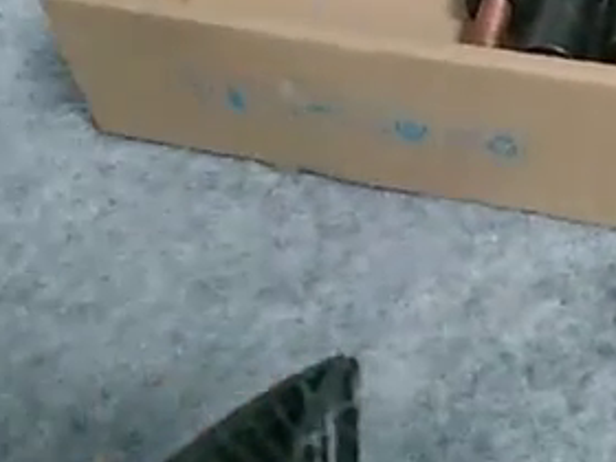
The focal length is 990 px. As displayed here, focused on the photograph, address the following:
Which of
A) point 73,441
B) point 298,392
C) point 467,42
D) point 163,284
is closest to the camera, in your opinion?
point 298,392

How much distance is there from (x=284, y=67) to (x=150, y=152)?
5.9 cm

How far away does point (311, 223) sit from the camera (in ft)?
0.837

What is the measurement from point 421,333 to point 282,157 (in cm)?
6.3

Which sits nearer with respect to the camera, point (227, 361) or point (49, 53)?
point (227, 361)

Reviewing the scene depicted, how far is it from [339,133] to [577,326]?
2.95 inches

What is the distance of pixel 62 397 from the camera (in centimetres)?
23.4

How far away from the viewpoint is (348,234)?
0.252m

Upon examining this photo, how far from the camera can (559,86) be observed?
0.683ft

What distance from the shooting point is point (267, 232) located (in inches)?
10.06

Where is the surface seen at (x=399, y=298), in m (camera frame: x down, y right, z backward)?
(0.016, 0.022, -0.237)

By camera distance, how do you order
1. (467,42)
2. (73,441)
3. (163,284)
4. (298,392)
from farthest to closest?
(467,42), (163,284), (73,441), (298,392)

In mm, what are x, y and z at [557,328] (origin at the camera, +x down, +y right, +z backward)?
(23, 58, -226)

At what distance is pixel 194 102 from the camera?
0.257 m

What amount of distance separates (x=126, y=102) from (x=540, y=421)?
0.135 m

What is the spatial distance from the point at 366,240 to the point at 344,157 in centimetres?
2.3

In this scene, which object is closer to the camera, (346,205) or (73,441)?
(73,441)

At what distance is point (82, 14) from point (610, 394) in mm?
152

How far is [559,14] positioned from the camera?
26.5 centimetres

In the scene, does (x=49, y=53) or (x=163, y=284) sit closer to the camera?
(x=163, y=284)

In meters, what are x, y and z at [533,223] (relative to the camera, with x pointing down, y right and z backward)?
(-0.002, 0.057, -0.246)

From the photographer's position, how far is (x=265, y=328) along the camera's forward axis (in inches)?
9.34

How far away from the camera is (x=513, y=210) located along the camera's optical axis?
0.816ft
